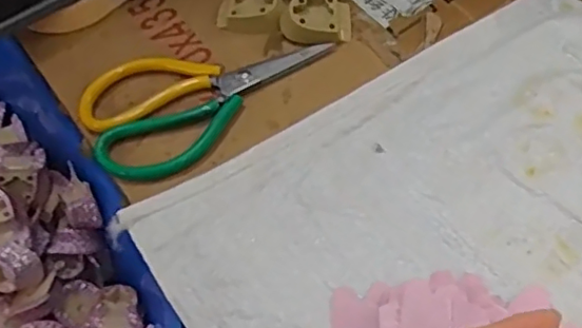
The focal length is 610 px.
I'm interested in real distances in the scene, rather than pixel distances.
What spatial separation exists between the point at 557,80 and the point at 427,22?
119 mm

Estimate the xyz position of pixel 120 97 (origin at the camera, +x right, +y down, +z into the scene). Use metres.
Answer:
(-0.126, -0.050, 0.503)

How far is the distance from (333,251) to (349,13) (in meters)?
0.21

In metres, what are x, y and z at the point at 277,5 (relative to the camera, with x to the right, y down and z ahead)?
(-0.007, -0.130, 0.517)

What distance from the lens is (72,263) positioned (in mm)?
581

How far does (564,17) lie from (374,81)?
17.0cm

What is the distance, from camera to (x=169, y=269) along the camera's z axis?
0.42m

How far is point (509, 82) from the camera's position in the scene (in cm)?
46.2

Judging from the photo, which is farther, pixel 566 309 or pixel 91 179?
pixel 91 179

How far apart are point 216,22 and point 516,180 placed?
278 millimetres

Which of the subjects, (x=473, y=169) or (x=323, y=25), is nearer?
(x=473, y=169)

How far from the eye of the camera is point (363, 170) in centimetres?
45.0

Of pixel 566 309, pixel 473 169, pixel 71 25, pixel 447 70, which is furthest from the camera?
pixel 71 25

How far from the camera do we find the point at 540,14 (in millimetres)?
489

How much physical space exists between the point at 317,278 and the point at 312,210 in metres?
0.05

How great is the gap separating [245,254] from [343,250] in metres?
0.07

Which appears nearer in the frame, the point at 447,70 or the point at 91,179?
the point at 447,70

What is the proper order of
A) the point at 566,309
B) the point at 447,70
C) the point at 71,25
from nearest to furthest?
the point at 566,309 < the point at 447,70 < the point at 71,25

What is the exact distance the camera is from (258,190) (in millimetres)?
449

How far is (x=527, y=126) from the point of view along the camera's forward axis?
17.42 inches

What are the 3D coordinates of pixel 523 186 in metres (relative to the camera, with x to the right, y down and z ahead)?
(0.172, 0.016, 0.424)

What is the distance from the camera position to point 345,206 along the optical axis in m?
0.44

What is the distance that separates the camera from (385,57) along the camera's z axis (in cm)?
49.6
